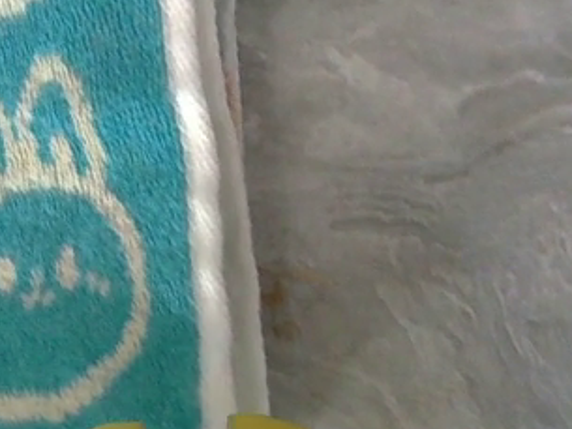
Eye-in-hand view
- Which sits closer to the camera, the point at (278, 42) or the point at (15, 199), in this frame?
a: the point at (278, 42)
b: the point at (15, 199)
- b
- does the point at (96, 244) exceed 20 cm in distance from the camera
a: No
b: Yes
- a
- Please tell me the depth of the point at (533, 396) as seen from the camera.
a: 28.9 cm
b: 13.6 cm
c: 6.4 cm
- b
